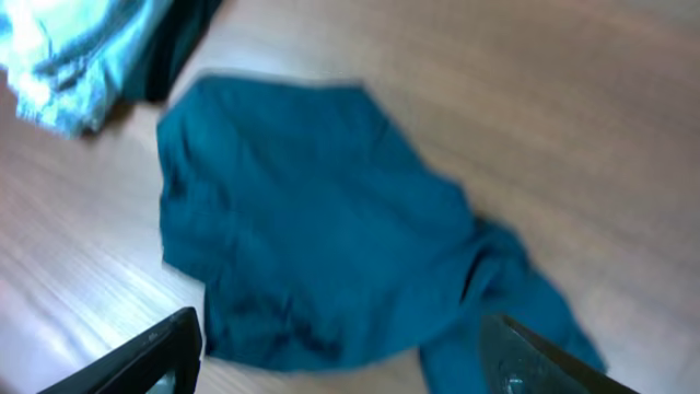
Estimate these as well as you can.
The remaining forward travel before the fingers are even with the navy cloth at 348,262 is 21.6 centimeters.
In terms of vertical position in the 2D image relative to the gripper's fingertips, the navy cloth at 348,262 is further up.
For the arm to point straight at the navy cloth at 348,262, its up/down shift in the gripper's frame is 13.1 centimeters down.
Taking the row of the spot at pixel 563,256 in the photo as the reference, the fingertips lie below it.
